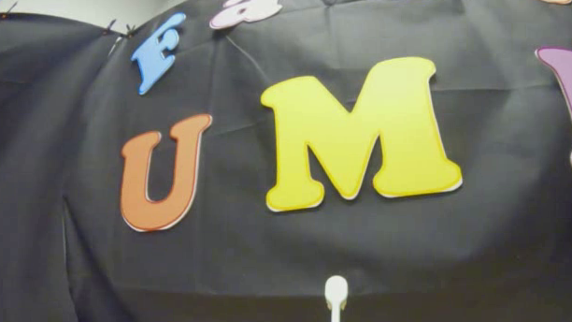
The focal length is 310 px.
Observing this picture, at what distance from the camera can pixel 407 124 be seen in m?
0.51

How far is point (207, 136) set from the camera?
0.70m

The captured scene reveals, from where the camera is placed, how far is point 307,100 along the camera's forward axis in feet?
2.03

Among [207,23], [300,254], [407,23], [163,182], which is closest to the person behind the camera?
[300,254]

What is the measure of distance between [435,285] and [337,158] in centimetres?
30.4

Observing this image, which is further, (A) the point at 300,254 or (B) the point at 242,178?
(B) the point at 242,178

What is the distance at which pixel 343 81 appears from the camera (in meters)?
0.60

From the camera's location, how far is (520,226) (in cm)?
36.0

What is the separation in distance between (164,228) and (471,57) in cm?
79.3

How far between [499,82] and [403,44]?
0.724 ft

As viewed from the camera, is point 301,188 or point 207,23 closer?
point 301,188

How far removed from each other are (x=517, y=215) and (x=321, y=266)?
1.151ft

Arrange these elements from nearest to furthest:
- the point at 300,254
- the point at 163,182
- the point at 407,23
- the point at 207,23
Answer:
the point at 300,254 < the point at 407,23 < the point at 163,182 < the point at 207,23

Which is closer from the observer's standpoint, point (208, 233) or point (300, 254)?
point (300, 254)

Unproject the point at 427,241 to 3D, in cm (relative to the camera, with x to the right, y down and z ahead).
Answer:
(22.4, 13.9, 42.1)

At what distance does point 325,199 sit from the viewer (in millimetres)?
529

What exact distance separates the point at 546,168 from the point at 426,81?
0.28 meters

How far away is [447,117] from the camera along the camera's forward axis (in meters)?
0.48

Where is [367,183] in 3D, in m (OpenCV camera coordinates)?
(0.141, 0.043, 0.505)

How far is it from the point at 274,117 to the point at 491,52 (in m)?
0.49

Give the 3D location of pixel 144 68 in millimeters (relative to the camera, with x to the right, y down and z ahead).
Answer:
(-500, -397, 931)

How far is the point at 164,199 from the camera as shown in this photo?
27.09 inches

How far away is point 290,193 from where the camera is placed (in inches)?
22.14
